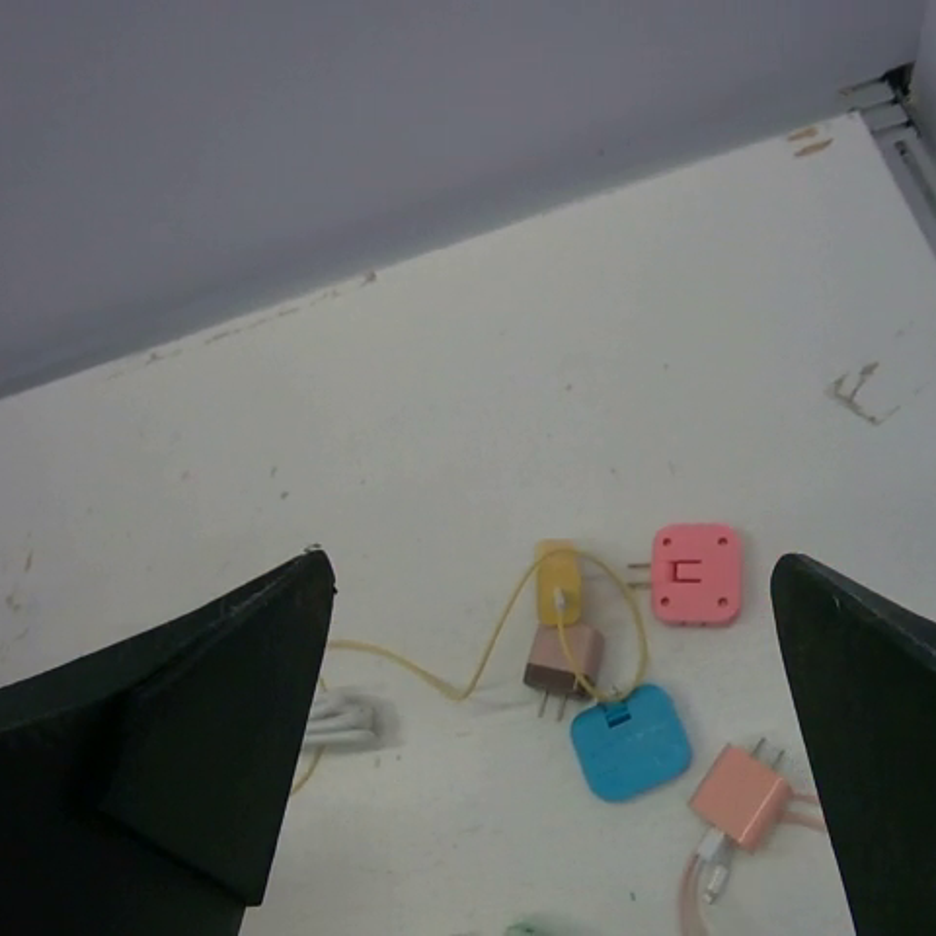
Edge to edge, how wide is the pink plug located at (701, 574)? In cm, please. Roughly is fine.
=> roughly 6 centimeters
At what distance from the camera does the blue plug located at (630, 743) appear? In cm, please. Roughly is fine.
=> roughly 46 centimeters
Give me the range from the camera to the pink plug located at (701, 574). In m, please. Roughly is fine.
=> roughly 0.49 meters
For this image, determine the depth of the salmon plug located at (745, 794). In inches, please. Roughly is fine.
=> roughly 16 inches
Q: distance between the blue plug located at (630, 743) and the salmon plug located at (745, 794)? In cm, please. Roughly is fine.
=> roughly 7 centimeters
